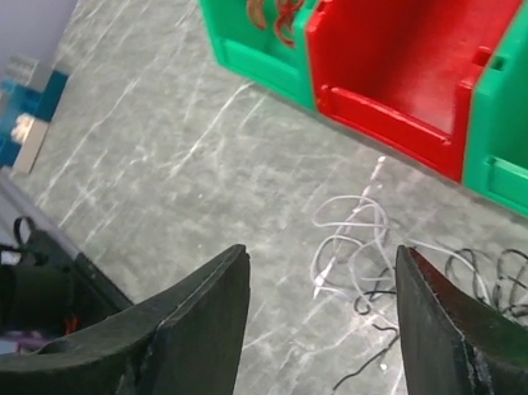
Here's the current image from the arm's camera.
[request] Is the tool tip left of the glossy red bin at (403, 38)? Answer yes or no.
[reply] Yes.
[request] tcp to the glossy red bin along the approach axis, how far
Measure in cm.
[reply] 23.8
